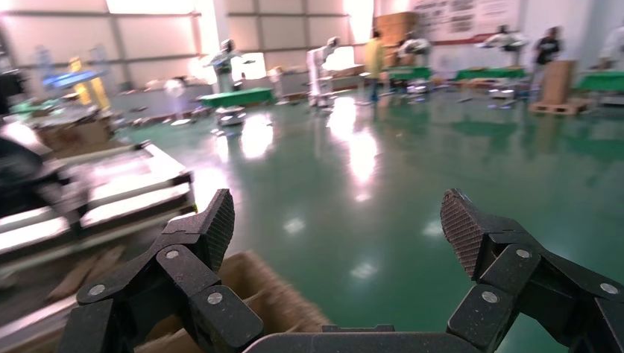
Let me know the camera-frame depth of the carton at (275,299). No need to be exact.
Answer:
I'd say 45 centimetres.
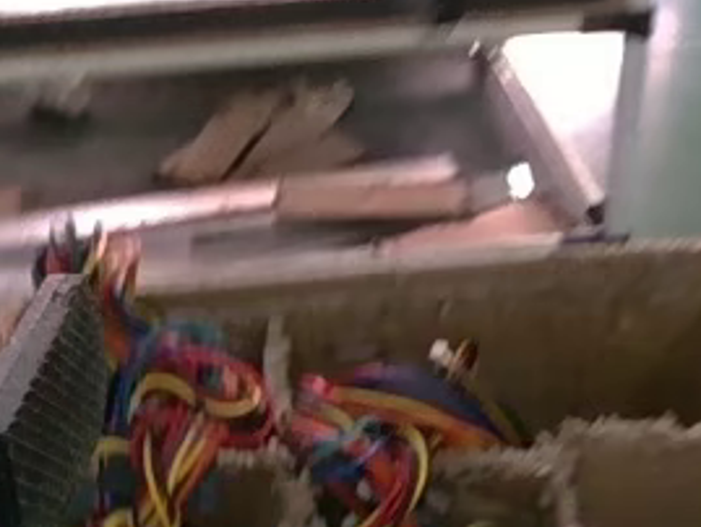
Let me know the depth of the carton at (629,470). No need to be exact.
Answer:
I'd say 40 centimetres.
